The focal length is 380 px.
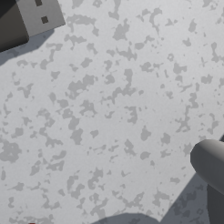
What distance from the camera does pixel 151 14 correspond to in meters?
0.128

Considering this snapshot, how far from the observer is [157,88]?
133mm

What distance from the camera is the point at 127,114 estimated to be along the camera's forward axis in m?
0.131

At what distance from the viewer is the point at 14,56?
0.378 ft

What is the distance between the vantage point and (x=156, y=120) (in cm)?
13.5

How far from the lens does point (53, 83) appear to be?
0.121 metres

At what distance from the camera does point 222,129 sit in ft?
0.476

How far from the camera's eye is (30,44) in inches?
4.57

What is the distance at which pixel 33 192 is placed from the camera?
12.6 cm

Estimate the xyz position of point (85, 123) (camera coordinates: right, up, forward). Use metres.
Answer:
(-0.009, -0.004, 0.127)
